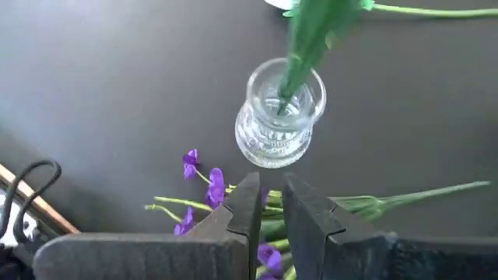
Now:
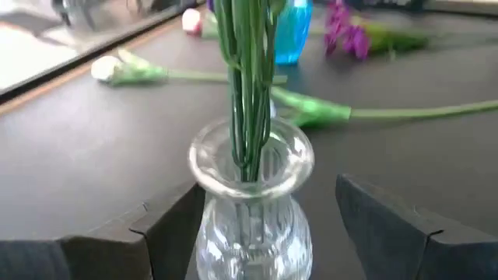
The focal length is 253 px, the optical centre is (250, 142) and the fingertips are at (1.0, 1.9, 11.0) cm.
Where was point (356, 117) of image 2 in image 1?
[379, 9]
